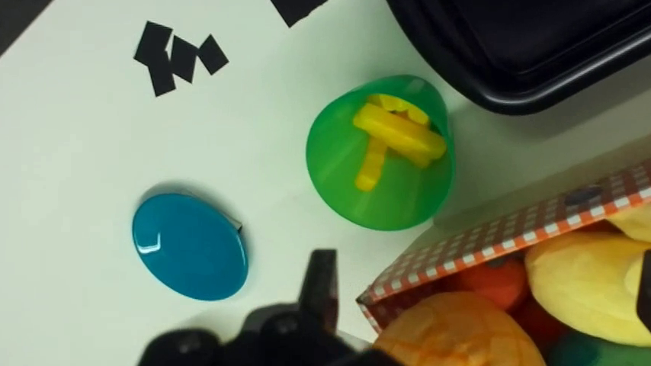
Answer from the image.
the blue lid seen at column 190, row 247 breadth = 10 cm.
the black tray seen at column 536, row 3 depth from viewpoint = 30 cm.
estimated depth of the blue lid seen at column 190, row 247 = 44 cm.
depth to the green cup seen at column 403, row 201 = 32 cm.
